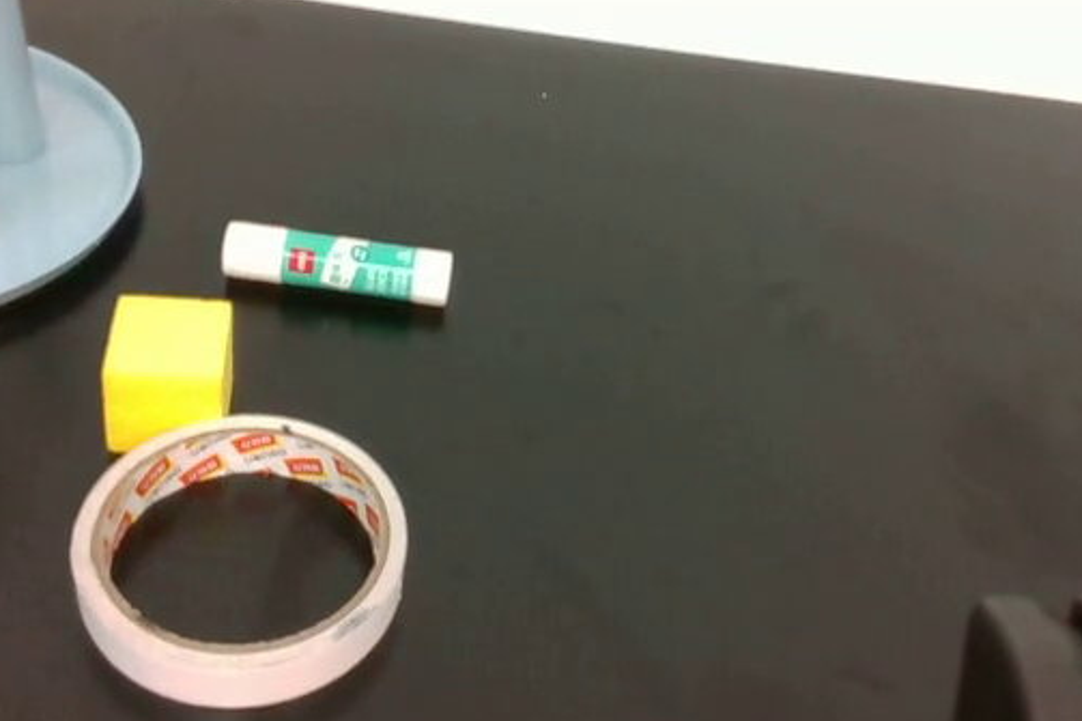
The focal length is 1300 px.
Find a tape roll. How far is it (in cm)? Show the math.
Pixel: (183, 670)
Endpoints: (72, 561), (405, 561)
Size in the image = 405 − 72 = 333 px
True size ≈ 9.0 cm
Distance from the camera = focal length × true size / size in the image = 1300 × 9.0 / 333 = 35.1 cm
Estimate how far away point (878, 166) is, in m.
0.61
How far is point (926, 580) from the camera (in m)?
0.42
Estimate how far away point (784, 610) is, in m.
0.41
